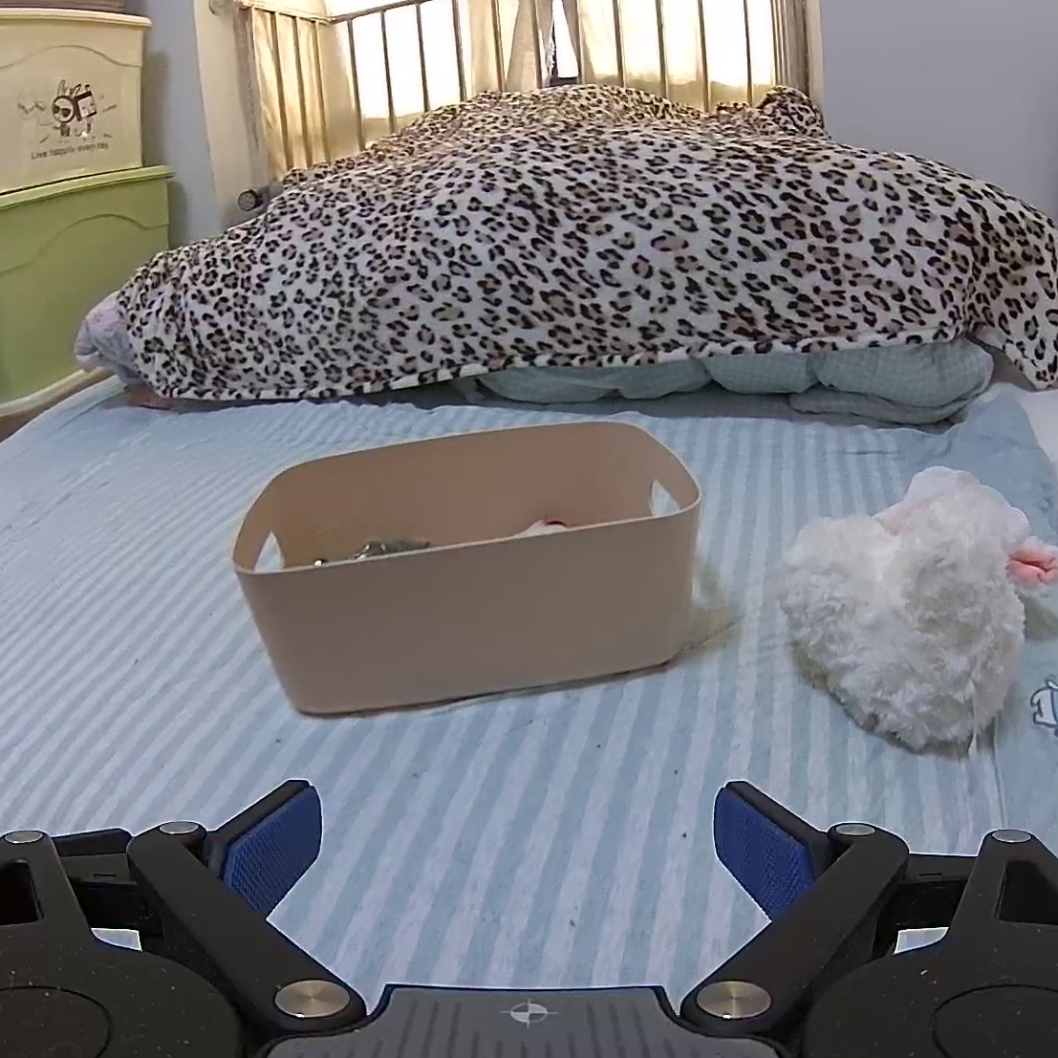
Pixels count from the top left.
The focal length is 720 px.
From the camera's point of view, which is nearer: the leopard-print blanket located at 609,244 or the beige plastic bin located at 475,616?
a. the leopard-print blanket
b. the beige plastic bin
b
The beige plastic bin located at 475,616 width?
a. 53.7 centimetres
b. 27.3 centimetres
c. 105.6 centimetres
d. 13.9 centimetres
b
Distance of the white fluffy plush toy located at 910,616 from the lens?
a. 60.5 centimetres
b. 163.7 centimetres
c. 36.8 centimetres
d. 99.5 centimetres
c
